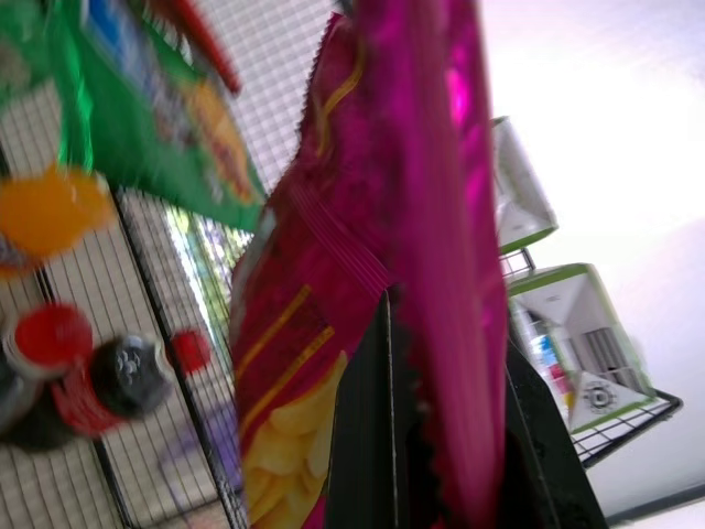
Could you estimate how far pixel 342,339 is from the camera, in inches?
Close to 4.5 in.
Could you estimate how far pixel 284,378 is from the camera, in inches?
Close to 5.2 in.
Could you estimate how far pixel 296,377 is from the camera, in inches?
Close to 5.0 in.
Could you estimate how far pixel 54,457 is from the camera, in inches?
Close to 13.6 in.
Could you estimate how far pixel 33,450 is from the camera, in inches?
Close to 10.8 in.
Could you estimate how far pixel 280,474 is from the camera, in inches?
Close to 4.8 in.
